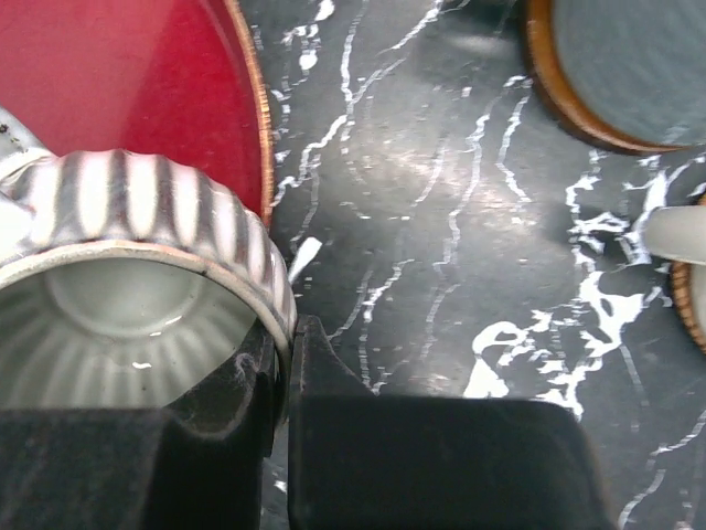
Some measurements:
Going straight from the surface at (79, 168) to the surface at (469, 110) covers 0.161 m.
The surface at (79, 168) lies at roughly 0.098 m from the camera.
Relative to the camera, the surface at (628, 316) sits at a depth of 0.220 m.
Comparing the surface at (265, 154) and the surface at (300, 203), the smaller distance from the camera belongs to the surface at (265, 154).
From the lens, the surface at (469, 110) is about 0.209 m away.
